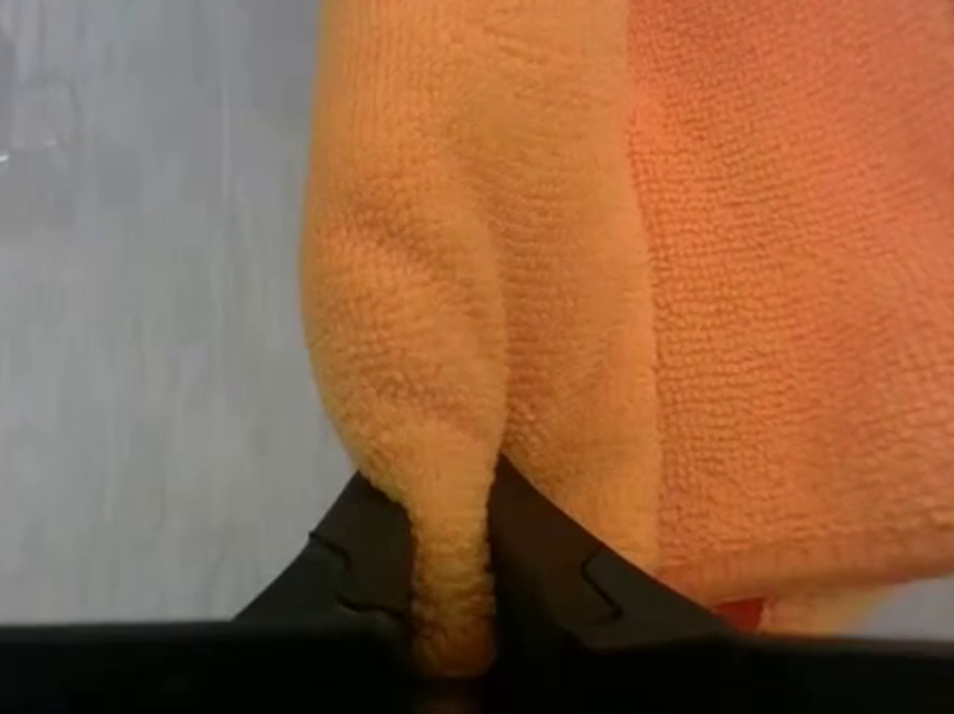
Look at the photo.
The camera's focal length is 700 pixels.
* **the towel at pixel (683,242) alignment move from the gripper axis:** 0.039 m right; 0.034 m up
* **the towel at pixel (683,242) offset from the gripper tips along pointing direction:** 0.016 m
